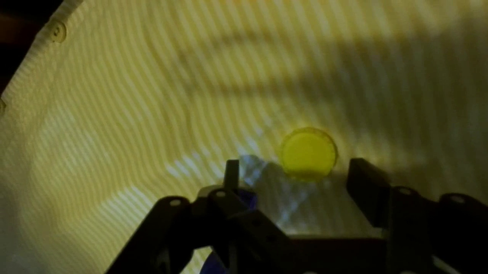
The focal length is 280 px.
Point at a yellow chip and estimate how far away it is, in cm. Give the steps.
Pixel: (307, 153)
Edges: (280, 149), (335, 158)
Apparent span = √((335 − 280)² + (158 − 149)²) = 56 px
Actual span ≈ 3.1 cm
Distance = focal length × actual span ÷ apparent span = 280 × 3.1 ÷ 56 = 15.5 cm
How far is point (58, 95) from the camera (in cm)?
24.3
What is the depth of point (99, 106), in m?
0.221
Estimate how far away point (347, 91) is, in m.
0.143
